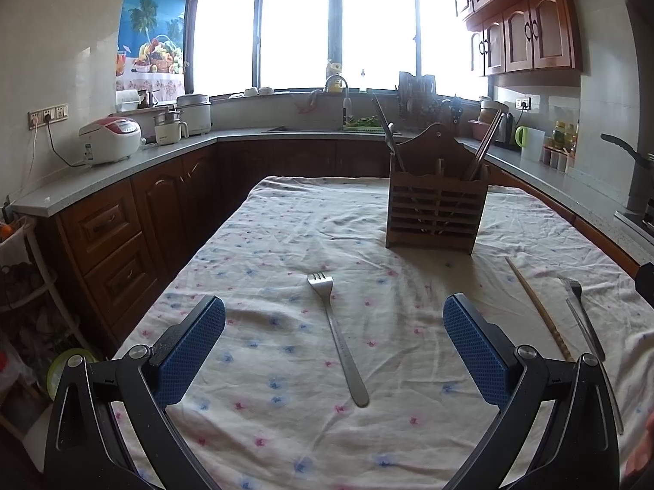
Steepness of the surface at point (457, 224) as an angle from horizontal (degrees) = 90
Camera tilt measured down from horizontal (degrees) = 30
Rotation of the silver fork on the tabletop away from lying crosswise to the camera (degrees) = 74
